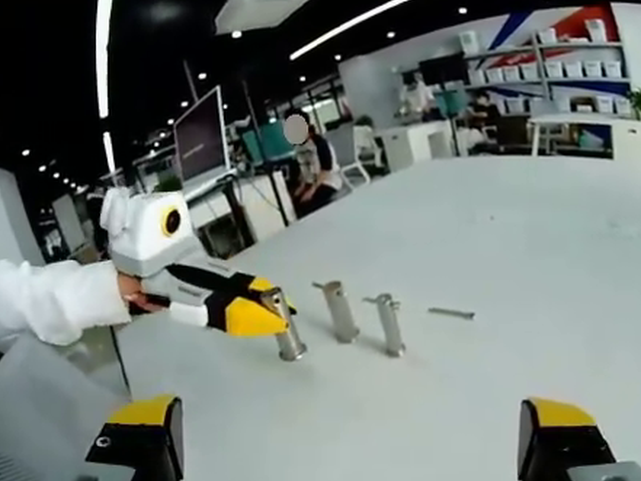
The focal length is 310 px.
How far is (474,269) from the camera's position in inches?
14.05

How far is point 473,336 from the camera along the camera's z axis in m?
0.255

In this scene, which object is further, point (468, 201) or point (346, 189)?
point (346, 189)

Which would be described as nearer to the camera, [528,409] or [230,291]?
[528,409]

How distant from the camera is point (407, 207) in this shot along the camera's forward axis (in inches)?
26.11

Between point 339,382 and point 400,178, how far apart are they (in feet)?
2.691

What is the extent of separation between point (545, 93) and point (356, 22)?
10.493ft

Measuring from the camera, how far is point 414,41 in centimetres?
474.2

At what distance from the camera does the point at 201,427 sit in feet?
0.790

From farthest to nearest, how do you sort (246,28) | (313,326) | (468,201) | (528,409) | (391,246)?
(246,28) → (468,201) → (391,246) → (313,326) → (528,409)

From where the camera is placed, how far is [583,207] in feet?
1.348

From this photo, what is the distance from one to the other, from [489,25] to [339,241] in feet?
18.574

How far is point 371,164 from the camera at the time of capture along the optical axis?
366.4cm

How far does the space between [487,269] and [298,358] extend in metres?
0.253

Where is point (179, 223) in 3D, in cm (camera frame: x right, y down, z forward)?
(-12.9, -1.8, 26.4)

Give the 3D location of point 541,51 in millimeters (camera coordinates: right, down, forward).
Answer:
(3390, -3118, 3251)

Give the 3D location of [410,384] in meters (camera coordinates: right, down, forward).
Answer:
(0.075, 0.119, 0.230)

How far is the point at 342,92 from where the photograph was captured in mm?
5952

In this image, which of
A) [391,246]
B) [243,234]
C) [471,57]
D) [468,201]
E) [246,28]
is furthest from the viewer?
[471,57]

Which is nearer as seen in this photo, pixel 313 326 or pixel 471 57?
pixel 313 326

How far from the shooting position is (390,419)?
0.667 ft

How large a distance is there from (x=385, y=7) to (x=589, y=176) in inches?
185.06

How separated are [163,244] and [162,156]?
5.261m
